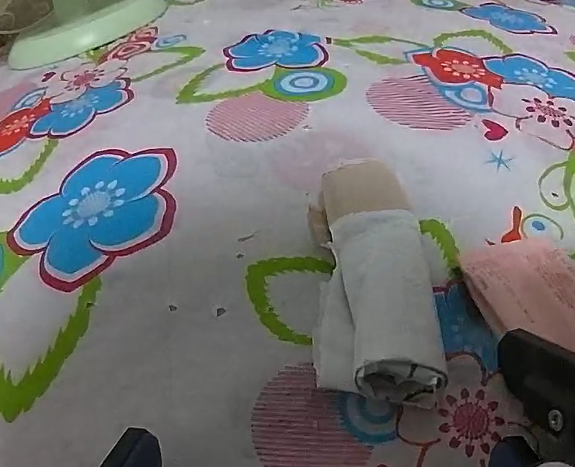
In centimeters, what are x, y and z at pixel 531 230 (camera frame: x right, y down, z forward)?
(9.3, -0.4, 16.7)

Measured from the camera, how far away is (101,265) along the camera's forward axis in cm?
17.5

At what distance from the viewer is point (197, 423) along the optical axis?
12.4 cm

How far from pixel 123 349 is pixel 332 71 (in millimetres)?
207

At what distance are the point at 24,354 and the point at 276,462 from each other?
0.098 m

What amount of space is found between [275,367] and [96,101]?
0.236 meters

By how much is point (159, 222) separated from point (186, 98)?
11.2 cm

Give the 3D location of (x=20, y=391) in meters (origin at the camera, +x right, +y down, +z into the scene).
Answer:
(-0.091, 0.049, 0.136)

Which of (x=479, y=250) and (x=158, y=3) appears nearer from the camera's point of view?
(x=479, y=250)

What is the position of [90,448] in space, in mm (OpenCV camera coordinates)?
(-58, 60, 120)

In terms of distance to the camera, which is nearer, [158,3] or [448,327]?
[448,327]

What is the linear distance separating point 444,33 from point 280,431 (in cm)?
31.8

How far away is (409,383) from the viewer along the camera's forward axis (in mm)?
117

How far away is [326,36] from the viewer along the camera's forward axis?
331 millimetres

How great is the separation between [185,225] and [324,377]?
0.295ft

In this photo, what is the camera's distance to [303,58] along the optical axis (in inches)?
11.78

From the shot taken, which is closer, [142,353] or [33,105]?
[142,353]

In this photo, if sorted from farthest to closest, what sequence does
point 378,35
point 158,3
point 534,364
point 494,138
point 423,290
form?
point 158,3, point 378,35, point 494,138, point 423,290, point 534,364

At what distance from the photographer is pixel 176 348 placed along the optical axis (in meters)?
0.144

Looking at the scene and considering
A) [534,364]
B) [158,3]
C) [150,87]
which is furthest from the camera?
[158,3]

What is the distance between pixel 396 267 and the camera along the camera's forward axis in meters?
0.134

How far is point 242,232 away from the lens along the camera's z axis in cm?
17.9

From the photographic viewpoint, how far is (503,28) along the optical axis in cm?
34.3
